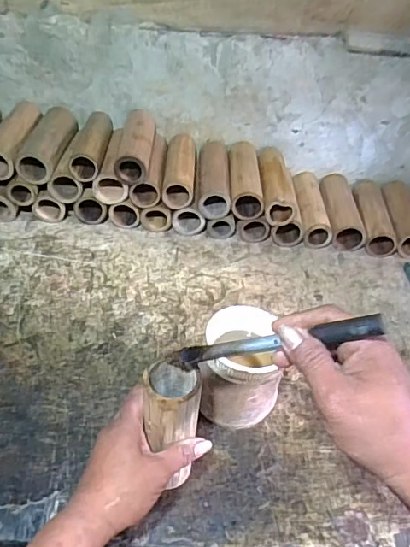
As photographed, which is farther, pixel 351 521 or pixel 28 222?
pixel 28 222

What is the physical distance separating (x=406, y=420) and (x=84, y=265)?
23.12 inches

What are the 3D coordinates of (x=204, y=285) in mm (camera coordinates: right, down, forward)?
(-1, 20, 789)

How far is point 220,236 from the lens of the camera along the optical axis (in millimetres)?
884

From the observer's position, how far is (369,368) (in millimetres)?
332

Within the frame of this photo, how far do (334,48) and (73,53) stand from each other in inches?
17.88

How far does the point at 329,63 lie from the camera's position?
33.91 inches

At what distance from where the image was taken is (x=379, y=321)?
32.4 cm

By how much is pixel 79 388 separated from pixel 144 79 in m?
0.553

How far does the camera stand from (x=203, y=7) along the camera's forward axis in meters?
0.837

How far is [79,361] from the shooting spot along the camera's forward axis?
0.665 m

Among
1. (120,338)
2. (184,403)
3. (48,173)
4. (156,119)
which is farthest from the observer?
(156,119)

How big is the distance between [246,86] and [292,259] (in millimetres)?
318

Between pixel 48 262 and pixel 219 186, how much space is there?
0.308m

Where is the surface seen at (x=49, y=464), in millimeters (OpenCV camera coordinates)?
(-177, 218, 565)

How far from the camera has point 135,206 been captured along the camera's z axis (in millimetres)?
846

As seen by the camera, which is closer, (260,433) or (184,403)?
(184,403)

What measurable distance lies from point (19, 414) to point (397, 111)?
2.623ft

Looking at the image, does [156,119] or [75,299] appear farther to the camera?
[156,119]

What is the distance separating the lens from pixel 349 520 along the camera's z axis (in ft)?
1.777

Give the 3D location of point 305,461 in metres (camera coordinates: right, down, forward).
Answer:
(0.118, 0.222, 0.586)

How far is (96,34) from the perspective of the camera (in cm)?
84.8

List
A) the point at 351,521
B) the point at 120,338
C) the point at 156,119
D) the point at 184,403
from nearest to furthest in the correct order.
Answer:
the point at 184,403 < the point at 351,521 < the point at 120,338 < the point at 156,119
